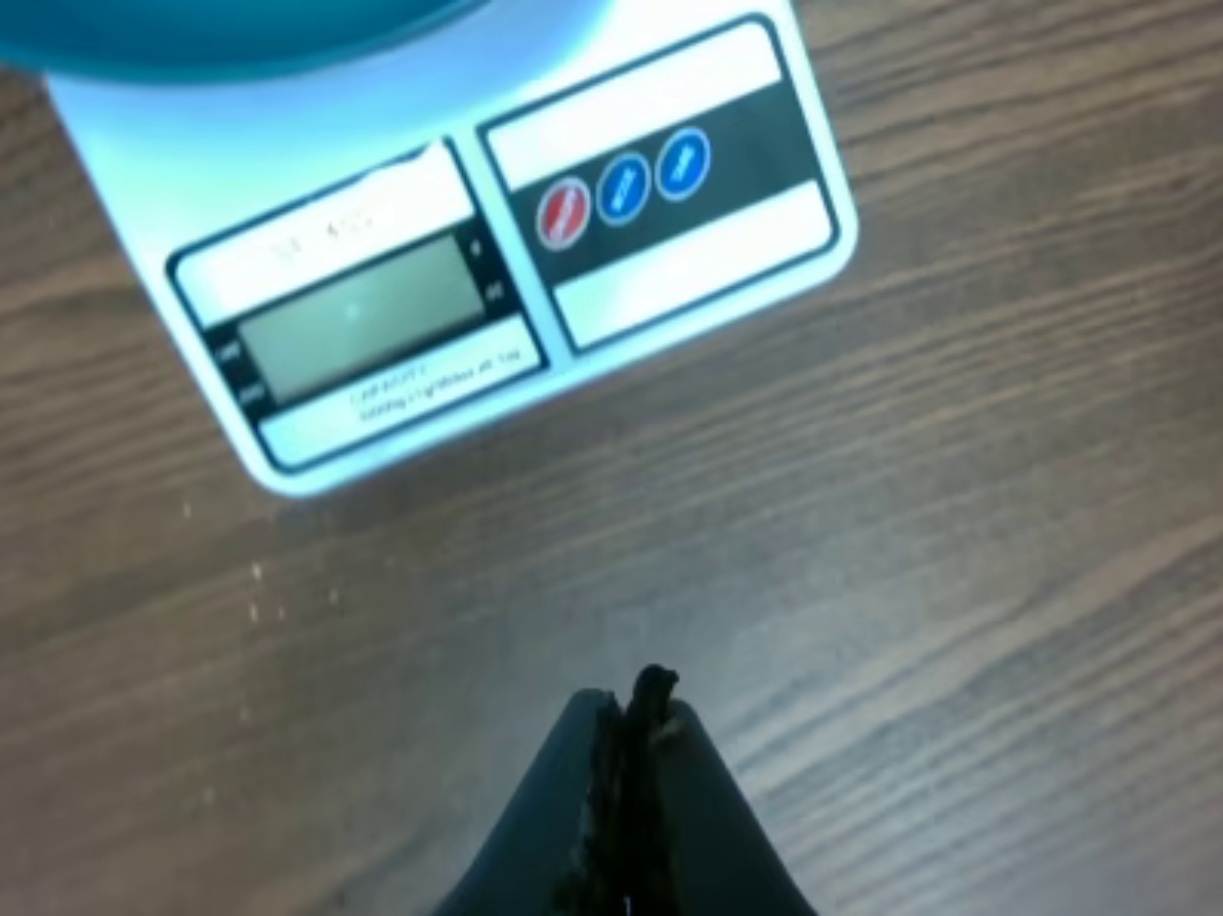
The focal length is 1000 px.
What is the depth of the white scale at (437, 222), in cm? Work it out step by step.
Real size ~ 15.2 cm
Opposite edges: (151, 298), (804, 43)
Apparent size = sqrt((804 - 151)**2 + (298 - 43)**2) = 701 px
Depth = focal length * real size / apparent size = 1000 * 15.2 / 701 = 21.7 cm
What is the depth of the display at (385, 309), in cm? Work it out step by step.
Real size ~ 5.1 cm
Opposite edges: (256, 365), (468, 275)
Apparent size = sqrt((468 - 256)**2 + (365 - 275)**2) = 230 px
Depth = focal length * real size / apparent size = 1000 * 5.1 / 230 = 22.2 cm
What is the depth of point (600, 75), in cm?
21.3
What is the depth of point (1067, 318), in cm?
25.4
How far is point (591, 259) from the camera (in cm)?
22.4
